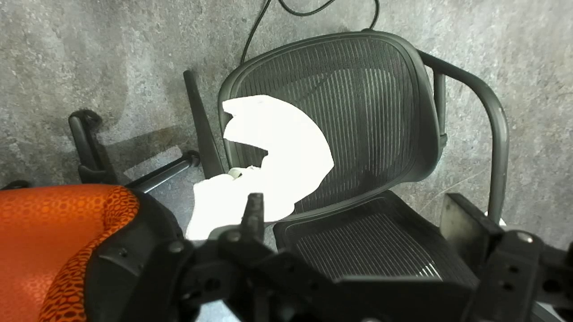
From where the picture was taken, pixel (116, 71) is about 39.9 inches away.
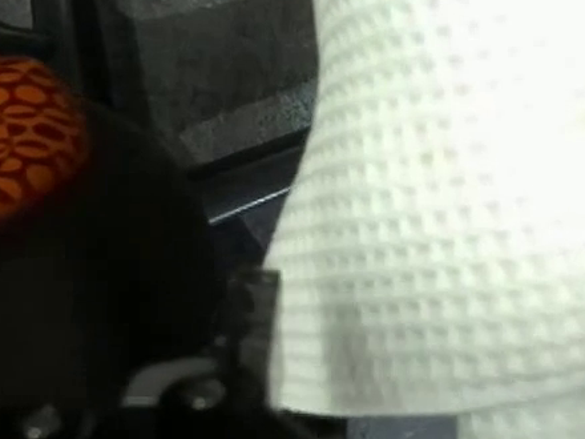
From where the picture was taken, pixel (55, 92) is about 15.7 inches away.
